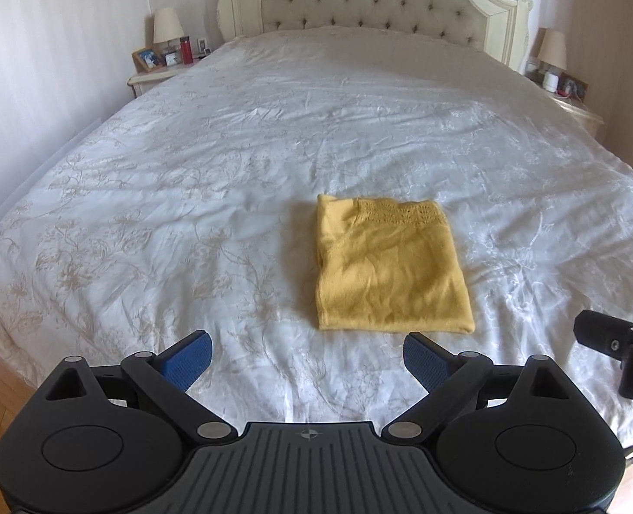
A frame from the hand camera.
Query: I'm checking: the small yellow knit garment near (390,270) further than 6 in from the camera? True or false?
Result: True.
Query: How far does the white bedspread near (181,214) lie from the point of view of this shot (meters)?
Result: About 0.494 m from the camera.
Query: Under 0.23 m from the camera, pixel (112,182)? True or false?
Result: False.
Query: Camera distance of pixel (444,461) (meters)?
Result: 0.048 m.
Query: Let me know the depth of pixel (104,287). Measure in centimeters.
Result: Close to 37.5 cm.
